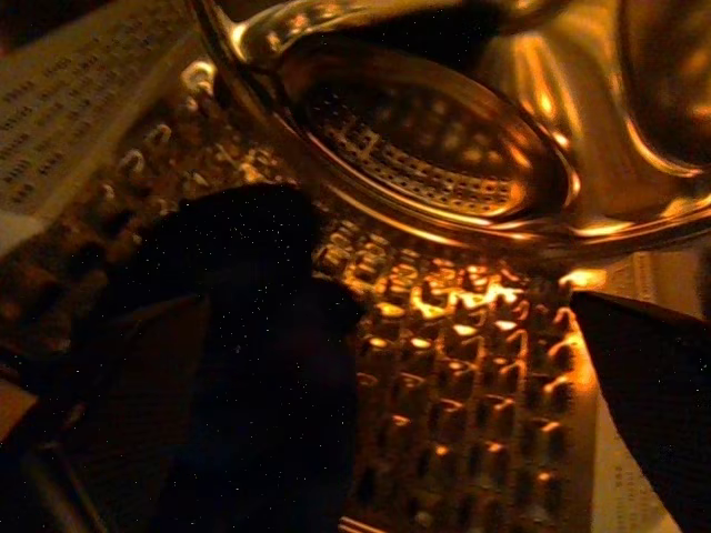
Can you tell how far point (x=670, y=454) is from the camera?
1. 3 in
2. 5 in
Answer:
1
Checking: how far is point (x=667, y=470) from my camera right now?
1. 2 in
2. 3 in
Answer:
2
